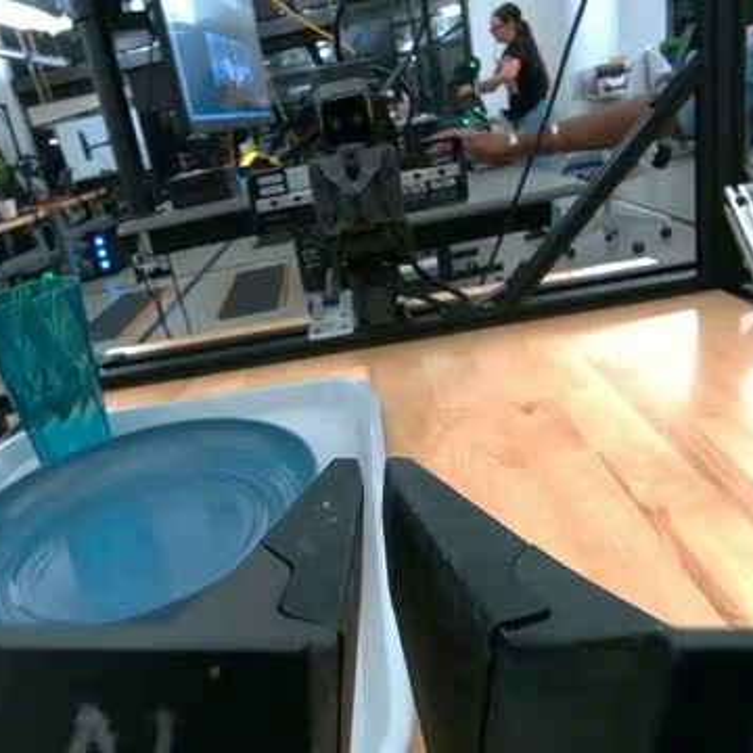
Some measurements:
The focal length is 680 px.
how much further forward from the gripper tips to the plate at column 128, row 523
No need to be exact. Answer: 32 cm
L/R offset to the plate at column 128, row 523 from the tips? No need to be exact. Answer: left by 14 cm
